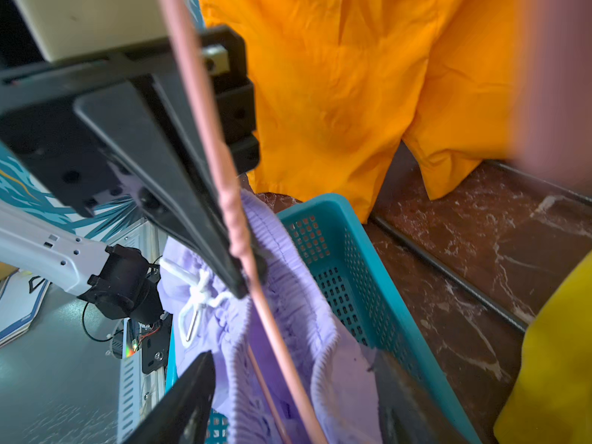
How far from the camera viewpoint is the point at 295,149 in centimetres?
46.8

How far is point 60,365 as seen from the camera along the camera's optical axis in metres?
0.476

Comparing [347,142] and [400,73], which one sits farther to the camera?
[347,142]

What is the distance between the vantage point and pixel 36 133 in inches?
3.33

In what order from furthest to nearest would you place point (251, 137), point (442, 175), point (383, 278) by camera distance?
point (442, 175) → point (383, 278) → point (251, 137)

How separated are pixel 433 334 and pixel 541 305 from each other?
0.117 metres

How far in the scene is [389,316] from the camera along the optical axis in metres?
0.253

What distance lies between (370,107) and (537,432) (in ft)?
1.246

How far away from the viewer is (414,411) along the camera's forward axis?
67 mm

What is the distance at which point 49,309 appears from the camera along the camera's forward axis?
58.6 cm

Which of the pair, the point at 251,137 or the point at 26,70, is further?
the point at 251,137

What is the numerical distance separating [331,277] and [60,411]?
49.9 cm

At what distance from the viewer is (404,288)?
35.0 cm

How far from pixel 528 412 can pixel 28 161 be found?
14.84 inches

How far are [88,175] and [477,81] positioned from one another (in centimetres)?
44.0

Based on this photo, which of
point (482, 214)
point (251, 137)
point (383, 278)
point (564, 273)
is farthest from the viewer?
point (482, 214)

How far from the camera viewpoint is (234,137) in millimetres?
143

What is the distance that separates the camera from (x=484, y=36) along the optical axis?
1.002ft

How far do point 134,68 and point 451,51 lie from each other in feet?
1.238

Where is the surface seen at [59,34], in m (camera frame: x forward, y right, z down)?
(0.087, -0.084, -0.062)

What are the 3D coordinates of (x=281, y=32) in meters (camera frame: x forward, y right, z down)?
(0.341, -0.021, -0.241)

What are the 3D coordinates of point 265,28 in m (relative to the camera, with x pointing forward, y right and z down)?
(0.339, -0.042, -0.245)
